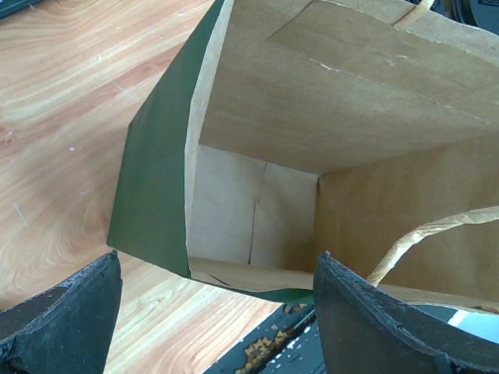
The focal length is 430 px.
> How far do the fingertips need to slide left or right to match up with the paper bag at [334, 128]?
8.3 centimetres right
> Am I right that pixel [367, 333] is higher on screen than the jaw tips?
no
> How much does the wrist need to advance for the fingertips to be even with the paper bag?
~16.2 centimetres
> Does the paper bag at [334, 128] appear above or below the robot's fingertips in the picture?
above
